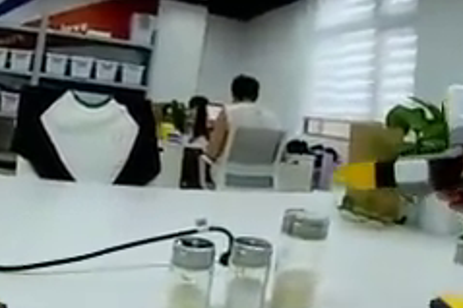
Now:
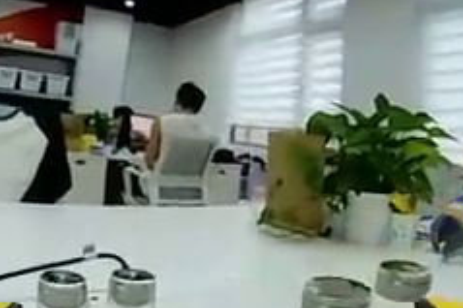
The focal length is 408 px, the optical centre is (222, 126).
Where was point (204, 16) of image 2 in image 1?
[278, 9]
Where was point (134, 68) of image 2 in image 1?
[209, 59]
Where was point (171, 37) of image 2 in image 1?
[245, 30]
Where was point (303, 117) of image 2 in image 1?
[379, 110]
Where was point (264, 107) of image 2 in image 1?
[338, 100]
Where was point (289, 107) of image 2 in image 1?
[363, 101]
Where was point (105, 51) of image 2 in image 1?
[180, 42]
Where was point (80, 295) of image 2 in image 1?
[209, 258]
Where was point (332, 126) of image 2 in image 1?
[410, 120]
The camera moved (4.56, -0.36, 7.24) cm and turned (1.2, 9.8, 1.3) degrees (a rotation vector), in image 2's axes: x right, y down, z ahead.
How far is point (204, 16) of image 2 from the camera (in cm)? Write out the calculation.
Same point in image 1: (278, 9)
Lens distortion: small
Corrected for the turn = (278, 9) rotated by (-1.2, -9.8, -1.3) degrees = (205, 19)
Disparity in y = 19 - 16 = 3 px, too small to triangulate
Depth ≈ 533.9 cm
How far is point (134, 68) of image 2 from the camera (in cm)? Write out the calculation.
Same point in image 1: (209, 59)
Lens distortion: small
Corrected for the turn = (209, 59) rotated by (-1.2, -9.8, -1.3) degrees = (137, 68)
Disparity in x = 137 - 134 = 3 px, too small to triangulate
Depth ≈ 558.1 cm
